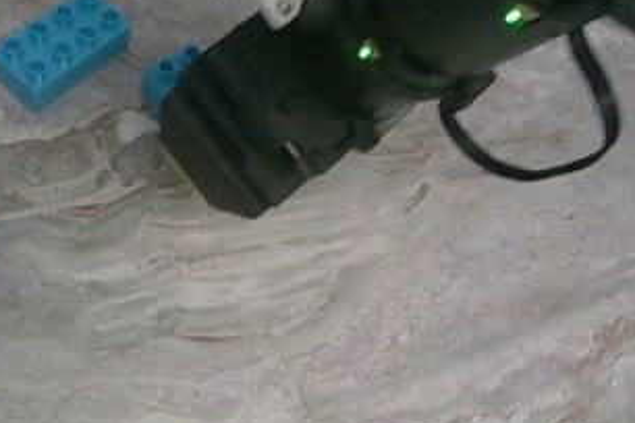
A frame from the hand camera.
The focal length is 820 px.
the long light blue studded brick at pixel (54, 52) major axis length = 67 millimetres.
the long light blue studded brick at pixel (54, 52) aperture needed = 36 millimetres.
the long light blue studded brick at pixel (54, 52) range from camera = 380 millimetres.
